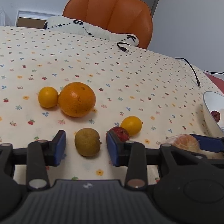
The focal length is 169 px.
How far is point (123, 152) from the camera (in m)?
0.105
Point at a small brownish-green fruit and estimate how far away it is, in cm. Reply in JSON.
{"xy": [87, 141], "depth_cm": 15.3}
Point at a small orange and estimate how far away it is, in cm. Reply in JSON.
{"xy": [131, 125], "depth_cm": 19.0}
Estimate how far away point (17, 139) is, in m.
0.155
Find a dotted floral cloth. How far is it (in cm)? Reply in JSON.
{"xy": [10, 79], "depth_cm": 22.5}
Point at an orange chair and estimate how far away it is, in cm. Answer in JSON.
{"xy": [111, 11], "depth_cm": 84.6}
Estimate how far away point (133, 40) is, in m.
0.782
